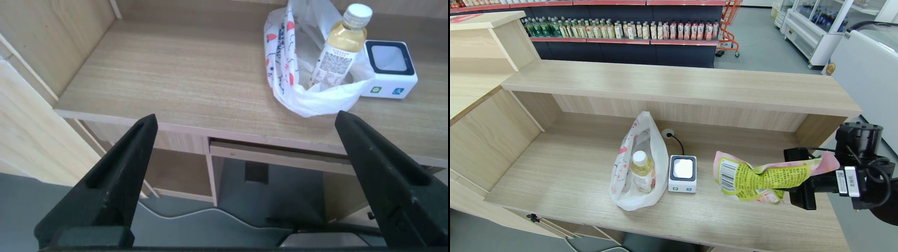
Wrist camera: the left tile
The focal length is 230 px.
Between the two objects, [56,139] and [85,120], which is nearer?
[85,120]

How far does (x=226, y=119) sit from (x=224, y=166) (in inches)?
28.32

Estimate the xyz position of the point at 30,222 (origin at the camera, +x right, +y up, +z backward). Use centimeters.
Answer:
(-85.2, -41.3, -100.0)

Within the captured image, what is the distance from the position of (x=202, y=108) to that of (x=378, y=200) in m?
0.393

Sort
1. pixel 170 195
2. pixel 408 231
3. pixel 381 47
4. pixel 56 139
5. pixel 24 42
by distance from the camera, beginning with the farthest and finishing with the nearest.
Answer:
pixel 170 195 → pixel 56 139 → pixel 381 47 → pixel 24 42 → pixel 408 231

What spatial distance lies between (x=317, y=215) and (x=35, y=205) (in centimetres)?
128.4

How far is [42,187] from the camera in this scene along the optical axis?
1.092 m

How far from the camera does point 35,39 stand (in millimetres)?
406

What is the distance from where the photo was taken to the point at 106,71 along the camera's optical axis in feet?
1.679

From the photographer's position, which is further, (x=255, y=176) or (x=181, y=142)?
(x=255, y=176)

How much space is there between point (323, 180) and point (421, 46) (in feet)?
2.260

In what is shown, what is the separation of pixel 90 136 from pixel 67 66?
184mm

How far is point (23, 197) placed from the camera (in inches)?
41.80

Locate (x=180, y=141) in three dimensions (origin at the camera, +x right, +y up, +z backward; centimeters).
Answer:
(-9.6, -2.8, -51.9)

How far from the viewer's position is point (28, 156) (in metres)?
0.743

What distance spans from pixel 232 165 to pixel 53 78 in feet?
2.776

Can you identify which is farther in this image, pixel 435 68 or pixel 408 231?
pixel 435 68

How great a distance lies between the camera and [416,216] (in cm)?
7.3

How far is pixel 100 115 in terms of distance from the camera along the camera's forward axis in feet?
1.473

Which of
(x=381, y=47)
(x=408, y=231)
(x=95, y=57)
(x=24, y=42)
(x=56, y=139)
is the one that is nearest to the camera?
(x=408, y=231)

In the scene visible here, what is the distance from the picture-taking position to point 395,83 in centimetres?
45.9

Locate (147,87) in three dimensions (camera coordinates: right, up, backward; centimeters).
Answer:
(-16.2, 9.1, -49.0)

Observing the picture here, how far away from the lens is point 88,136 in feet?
1.918
